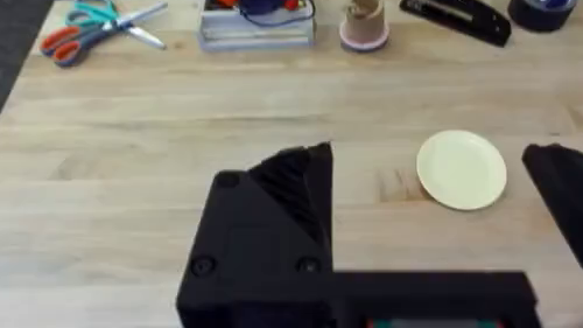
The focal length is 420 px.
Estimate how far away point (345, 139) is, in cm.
59.2
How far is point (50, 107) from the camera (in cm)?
63.6
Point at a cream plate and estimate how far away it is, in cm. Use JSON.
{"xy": [463, 171], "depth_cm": 55.7}
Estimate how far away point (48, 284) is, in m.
0.499
